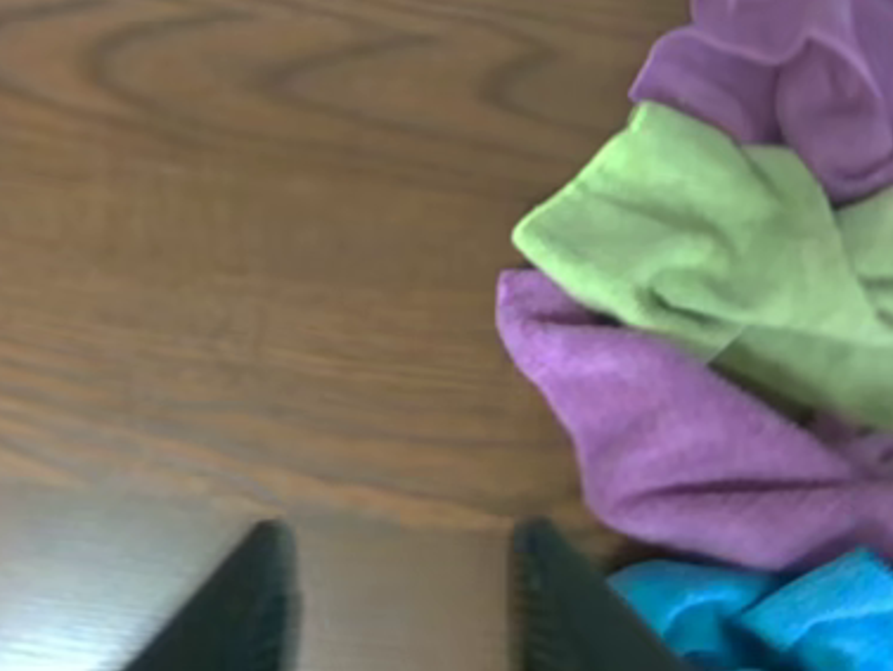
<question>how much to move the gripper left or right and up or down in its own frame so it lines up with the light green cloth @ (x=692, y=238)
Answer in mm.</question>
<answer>158 to the right / 73 down</answer>
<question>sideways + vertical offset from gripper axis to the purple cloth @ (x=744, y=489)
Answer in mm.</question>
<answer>171 to the right / 173 down</answer>
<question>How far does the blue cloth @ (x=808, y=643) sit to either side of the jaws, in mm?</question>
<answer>200 to the right</answer>
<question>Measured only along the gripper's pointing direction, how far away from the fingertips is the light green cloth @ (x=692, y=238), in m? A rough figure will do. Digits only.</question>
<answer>0.32</answer>
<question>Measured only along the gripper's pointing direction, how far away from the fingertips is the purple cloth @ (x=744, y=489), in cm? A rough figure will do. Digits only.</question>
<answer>23</answer>
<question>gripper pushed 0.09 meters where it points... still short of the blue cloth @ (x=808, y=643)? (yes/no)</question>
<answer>yes</answer>
